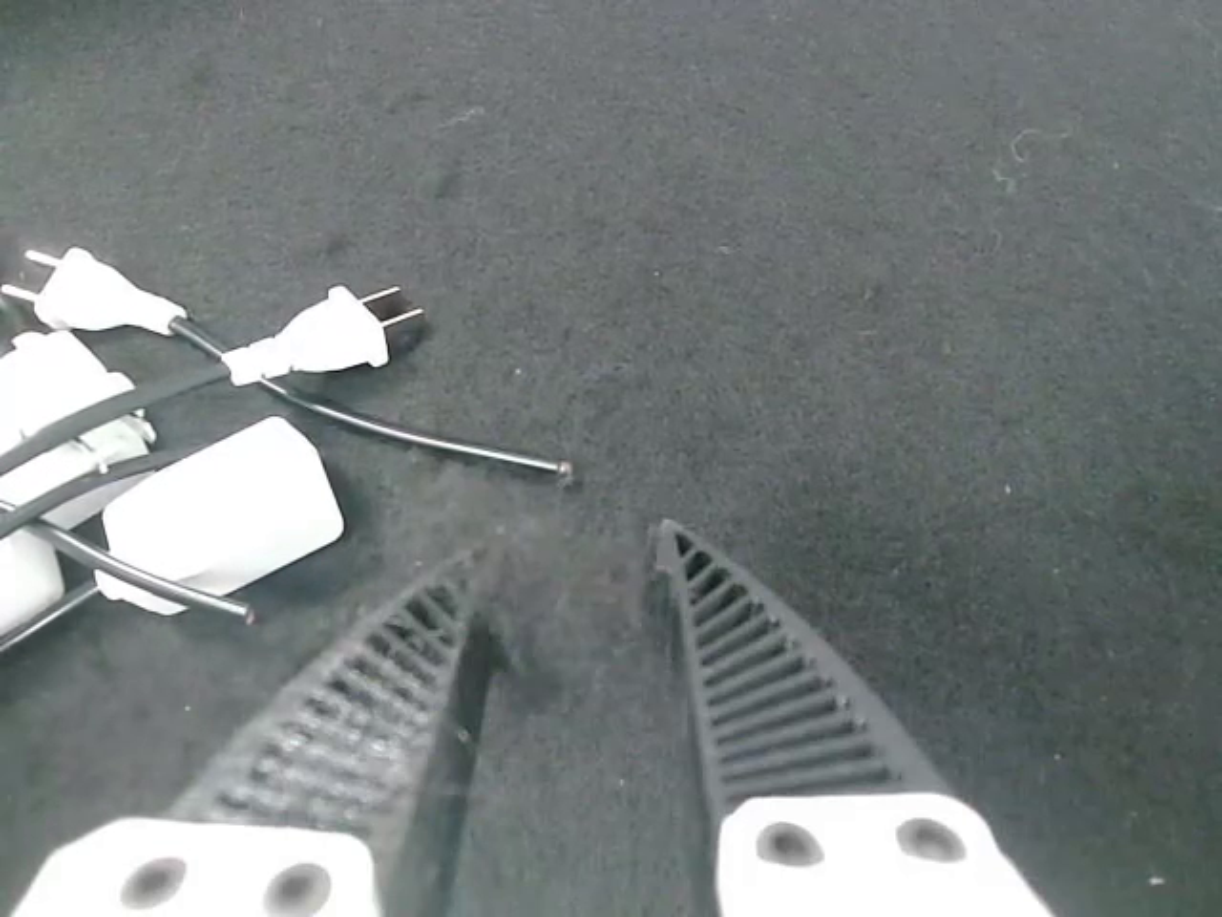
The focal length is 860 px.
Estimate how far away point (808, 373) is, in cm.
21.9
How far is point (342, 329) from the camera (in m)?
0.227
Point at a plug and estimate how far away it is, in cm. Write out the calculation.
Pixel: (337, 335)
Edges: (319, 302), (328, 371)
Size in the image = sqrt((328 - 319)^2 + (371 - 302)^2) = 70 px
Real size: about 1.8 cm
Depth = focal length * real size / size in the image = 860 * 1.8 / 70 = 22.1 cm
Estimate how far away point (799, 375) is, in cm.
21.9
